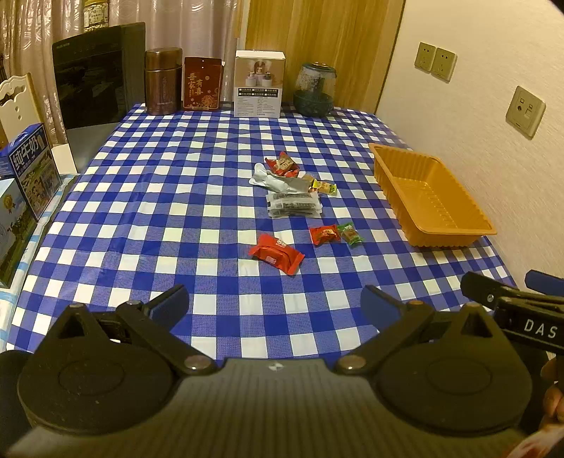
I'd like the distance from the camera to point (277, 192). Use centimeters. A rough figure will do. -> Approximately 47 centimeters.
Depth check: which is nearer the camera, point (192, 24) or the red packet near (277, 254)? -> The red packet near (277, 254) is in front.
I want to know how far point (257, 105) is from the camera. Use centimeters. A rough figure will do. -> Its depth is about 68 centimeters.
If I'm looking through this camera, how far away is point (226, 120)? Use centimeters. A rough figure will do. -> Point (226, 120) sits about 68 centimeters away.
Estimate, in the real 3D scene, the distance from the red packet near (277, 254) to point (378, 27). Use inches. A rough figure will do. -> I get 33 inches.
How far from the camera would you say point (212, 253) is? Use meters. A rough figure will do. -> Looks like 0.35 meters.
